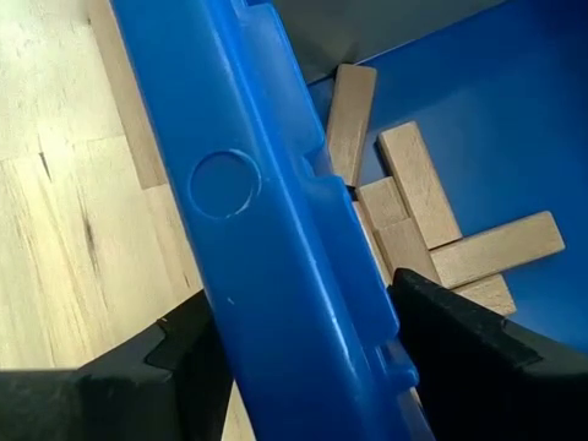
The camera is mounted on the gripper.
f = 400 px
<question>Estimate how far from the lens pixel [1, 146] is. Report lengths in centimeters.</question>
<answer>Its depth is about 21.0 cm.</answer>
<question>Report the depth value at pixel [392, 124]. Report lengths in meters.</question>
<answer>I'd estimate 0.268 m.</answer>
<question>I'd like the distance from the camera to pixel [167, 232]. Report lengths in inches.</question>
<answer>Roughly 8.8 in from the viewpoint.</answer>
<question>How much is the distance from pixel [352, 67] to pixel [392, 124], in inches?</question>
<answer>approx 1.8 in</answer>
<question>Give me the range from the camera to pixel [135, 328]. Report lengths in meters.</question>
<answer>I'd estimate 0.206 m.</answer>
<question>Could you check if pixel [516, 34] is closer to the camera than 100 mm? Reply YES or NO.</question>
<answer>NO</answer>
